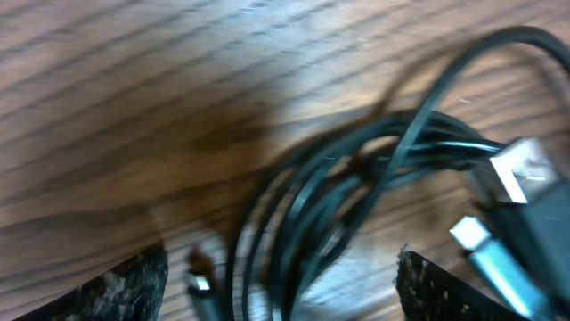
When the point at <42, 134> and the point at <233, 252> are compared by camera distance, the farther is the point at <233, 252>.
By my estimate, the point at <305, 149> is 10 centimeters from the camera.
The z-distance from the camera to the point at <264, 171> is 10 centimeters.
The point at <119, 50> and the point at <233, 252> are 7 centimeters apart.
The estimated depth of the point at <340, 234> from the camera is 11 centimeters.
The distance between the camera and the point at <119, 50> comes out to 8 centimeters.
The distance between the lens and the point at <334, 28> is 9 centimeters.
